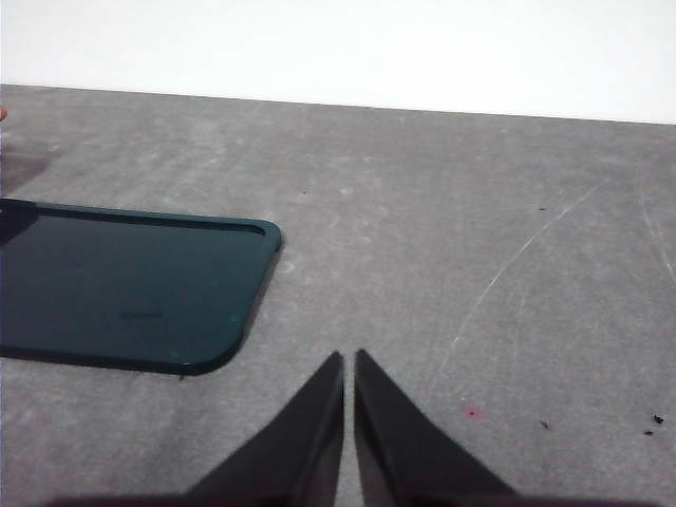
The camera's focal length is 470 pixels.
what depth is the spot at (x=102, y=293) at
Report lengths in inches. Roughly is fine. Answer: 13 in from the camera.
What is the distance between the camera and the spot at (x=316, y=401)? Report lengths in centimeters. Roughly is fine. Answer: Looks like 9 cm.
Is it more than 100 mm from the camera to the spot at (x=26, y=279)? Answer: yes
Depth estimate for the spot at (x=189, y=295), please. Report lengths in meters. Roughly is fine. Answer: Roughly 0.32 m from the viewpoint.
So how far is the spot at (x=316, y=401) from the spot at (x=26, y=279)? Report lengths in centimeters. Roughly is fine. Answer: My estimate is 32 cm.
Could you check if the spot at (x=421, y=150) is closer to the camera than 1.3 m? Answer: yes
